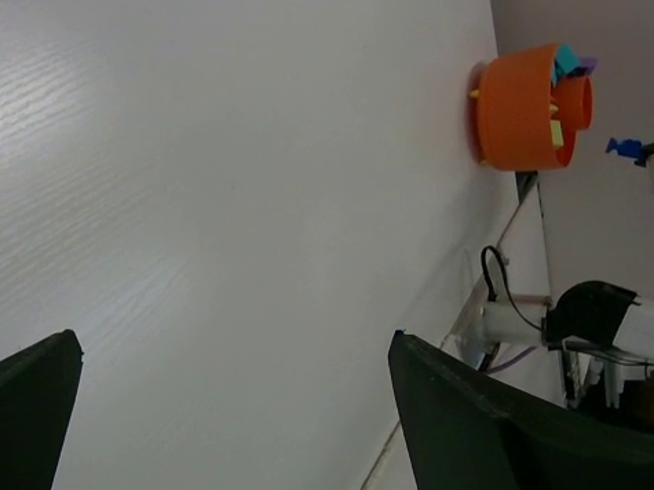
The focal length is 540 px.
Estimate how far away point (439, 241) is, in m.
0.612
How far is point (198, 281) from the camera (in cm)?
33.7
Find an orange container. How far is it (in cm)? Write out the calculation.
Location: (514, 108)
Endpoints: (510, 55), (533, 169)
Apparent span = sqrt((533 - 510)^2 + (169 - 55)^2) = 116 px
Actual span ≈ 14.0 cm
Depth = focal length * actual span / apparent span = 540 * 14.0 / 116 = 65.2 cm
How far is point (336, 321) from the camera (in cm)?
45.8
